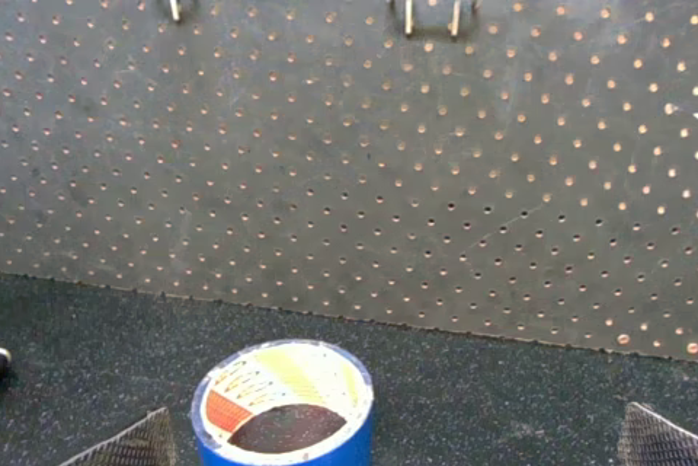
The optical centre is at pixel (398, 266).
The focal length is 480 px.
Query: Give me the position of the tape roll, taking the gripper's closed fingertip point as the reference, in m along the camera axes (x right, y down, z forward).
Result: (-0.073, 0.052, 0.200)
